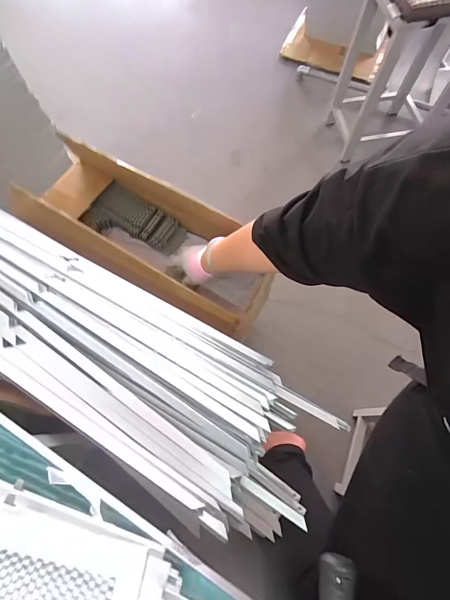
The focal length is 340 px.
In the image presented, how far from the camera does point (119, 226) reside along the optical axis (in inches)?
33.18

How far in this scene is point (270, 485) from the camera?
0.464 metres

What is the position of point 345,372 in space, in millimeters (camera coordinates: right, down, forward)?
(353, 211, 1008)

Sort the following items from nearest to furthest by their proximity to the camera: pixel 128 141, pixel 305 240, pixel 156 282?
pixel 305 240 → pixel 156 282 → pixel 128 141

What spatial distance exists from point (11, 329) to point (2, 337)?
1.4 centimetres

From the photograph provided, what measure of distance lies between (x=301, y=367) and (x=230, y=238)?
580 mm

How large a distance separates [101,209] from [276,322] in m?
0.576

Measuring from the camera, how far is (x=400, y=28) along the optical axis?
2.705 ft

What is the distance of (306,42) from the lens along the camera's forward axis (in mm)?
1421

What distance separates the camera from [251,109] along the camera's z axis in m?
1.415

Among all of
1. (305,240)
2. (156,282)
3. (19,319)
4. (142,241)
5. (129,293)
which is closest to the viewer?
(305,240)

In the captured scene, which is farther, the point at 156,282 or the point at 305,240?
the point at 156,282

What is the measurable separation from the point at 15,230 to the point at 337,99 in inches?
49.49

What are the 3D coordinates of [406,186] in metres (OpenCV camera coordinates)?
(0.126, -0.079, 0.235)

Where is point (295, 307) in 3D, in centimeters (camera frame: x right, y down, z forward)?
(21.1, 2.2, 102.6)

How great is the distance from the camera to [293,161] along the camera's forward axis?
1404 mm

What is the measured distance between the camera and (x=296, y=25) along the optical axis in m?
1.425

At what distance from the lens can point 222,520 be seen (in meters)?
0.361

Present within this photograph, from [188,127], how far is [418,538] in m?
1.420

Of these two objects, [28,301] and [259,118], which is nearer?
[28,301]

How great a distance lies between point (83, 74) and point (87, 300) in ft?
3.780

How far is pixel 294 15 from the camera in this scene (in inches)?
63.35

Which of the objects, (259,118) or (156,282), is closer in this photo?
(156,282)
